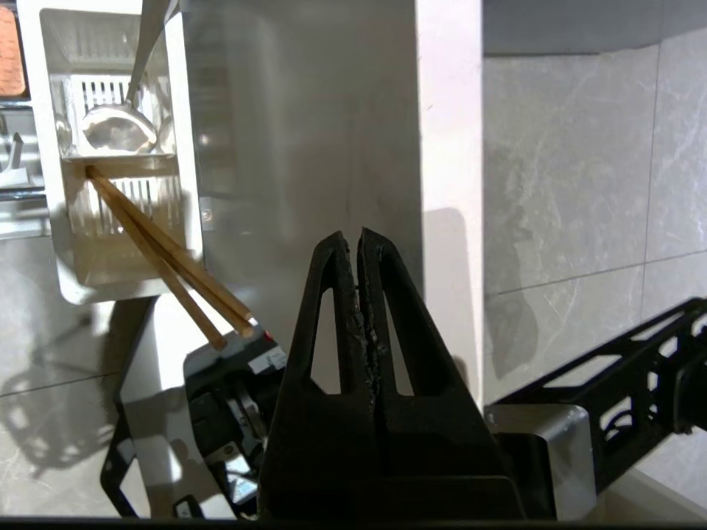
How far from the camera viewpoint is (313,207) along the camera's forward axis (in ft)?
0.59

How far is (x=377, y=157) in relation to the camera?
138 mm

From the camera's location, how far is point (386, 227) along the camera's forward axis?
13.8 cm

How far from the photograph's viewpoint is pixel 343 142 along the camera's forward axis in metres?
0.15

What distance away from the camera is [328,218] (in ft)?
0.56
